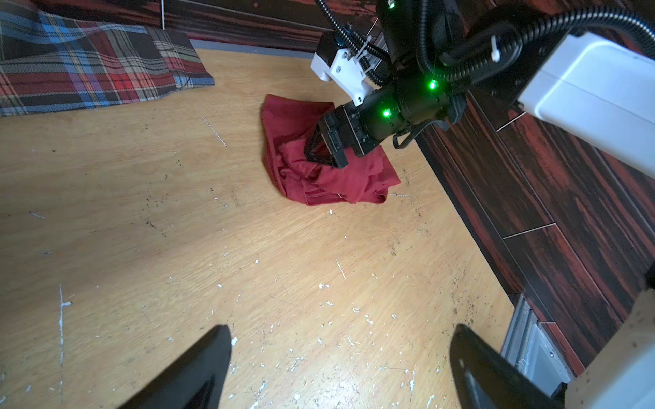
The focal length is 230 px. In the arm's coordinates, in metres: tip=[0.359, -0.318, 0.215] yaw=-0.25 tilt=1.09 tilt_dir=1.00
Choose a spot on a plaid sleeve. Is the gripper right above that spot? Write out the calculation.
Plaid sleeve: at (106, 71)
Where the gripper would land: (232, 346)
Error right in the image ≈ -0.197 m
Error up in the image ≈ 0.262 m
Image right, in the arm's axes = (cos(yaw), sin(yaw)) = (cos(-0.25), sin(-0.25)) = (0.969, -0.247)
Image up, in the arm's axes = (-sin(yaw), cos(yaw)) = (0.247, 0.969)
Move = error right × image right + error up × image up = -0.197 × (0.969, -0.247) + 0.262 × (0.247, 0.969) = (-0.126, 0.303) m
Goal = tip + move = (0.359, -0.318) + (-0.126, 0.303) = (0.233, -0.015) m
Distance to move = √((-0.126)² + 0.303²) = 0.328 m
Lined up (within 0.02 m)? 0.328 ≥ 0.02, so no
